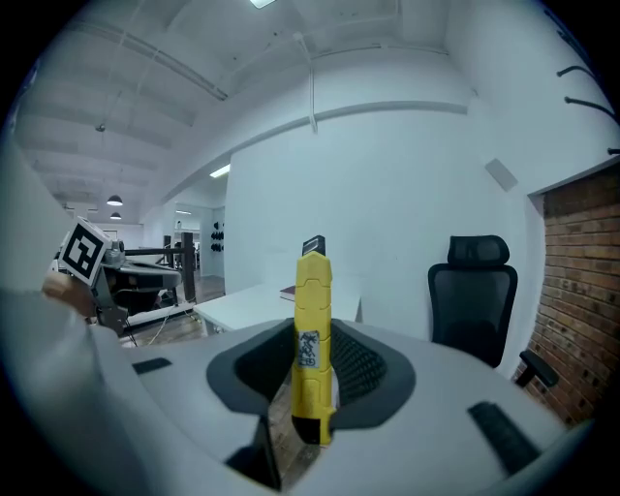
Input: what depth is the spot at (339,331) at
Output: roughly 9.1 cm
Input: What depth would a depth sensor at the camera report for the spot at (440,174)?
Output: roughly 70.4 cm
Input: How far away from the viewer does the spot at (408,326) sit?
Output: roughly 78.1 cm
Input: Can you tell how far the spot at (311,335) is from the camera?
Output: roughly 10.0 cm
